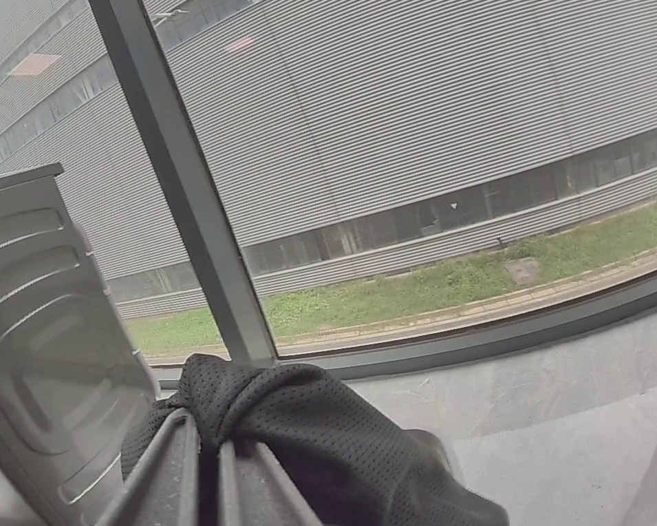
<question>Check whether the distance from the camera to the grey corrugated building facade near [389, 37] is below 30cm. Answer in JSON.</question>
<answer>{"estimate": false}</answer>
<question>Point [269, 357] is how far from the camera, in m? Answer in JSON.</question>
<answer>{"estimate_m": 1.127}</answer>
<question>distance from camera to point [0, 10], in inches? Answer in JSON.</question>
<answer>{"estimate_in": 28.1}</answer>
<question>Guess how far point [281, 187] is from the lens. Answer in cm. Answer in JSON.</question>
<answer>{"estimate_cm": 96.7}</answer>
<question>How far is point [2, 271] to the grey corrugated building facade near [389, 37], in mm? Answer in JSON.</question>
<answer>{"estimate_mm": 974}</answer>
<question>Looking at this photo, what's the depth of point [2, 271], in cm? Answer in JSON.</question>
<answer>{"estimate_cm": 42.3}</answer>
